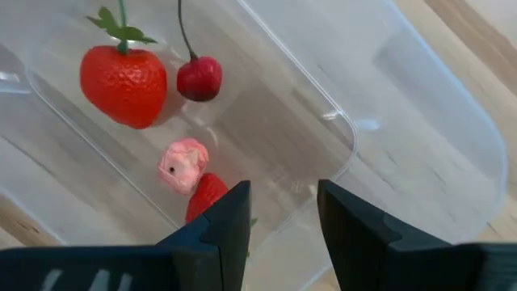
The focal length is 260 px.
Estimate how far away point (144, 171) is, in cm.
16.1
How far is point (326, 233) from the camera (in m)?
0.095
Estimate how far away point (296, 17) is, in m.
0.153
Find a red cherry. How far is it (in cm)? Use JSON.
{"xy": [199, 73], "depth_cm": 14.0}
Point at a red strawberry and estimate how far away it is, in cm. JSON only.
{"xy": [212, 189], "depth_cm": 14.8}
